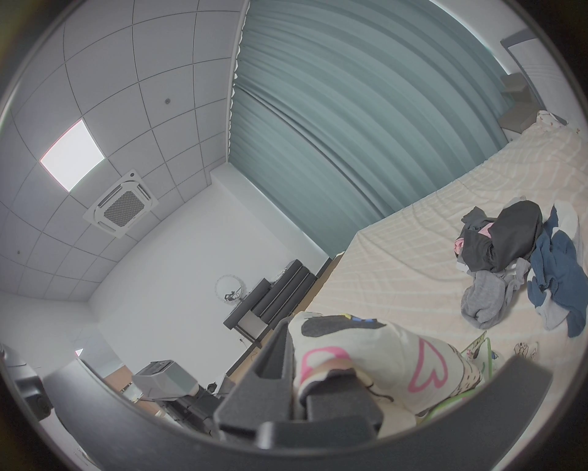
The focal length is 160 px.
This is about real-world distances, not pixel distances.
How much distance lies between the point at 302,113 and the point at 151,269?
3.413 meters

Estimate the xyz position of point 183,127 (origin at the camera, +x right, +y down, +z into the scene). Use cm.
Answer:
(-147.5, -145.0, 158.1)

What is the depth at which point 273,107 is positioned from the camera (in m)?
1.530

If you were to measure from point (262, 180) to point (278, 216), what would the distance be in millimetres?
736

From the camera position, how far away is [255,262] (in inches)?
114.83

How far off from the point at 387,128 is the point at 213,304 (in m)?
3.337

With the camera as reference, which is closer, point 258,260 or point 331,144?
point 331,144

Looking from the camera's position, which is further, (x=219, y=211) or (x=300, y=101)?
(x=219, y=211)

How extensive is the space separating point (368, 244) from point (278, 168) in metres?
1.693

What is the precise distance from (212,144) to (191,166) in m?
0.525

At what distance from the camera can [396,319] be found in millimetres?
509

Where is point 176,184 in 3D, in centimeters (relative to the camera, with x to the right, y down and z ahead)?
(-204.3, -88.3, 227.3)

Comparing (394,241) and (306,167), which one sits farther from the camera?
(306,167)

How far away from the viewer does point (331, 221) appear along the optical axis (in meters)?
2.289

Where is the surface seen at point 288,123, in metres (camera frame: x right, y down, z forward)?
(-0.071, -1.280, 1.574)

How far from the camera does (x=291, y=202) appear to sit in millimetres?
2636

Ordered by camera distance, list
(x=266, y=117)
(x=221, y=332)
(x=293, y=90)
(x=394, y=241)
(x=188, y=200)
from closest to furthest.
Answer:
1. (x=394, y=241)
2. (x=293, y=90)
3. (x=266, y=117)
4. (x=221, y=332)
5. (x=188, y=200)

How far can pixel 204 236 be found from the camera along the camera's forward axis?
2.762 meters

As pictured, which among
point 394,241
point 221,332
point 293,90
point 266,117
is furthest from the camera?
point 221,332

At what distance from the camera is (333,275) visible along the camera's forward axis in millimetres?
1360

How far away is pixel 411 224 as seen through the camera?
0.889 meters

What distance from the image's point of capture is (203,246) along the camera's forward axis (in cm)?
270.3

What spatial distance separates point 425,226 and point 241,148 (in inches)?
110.86
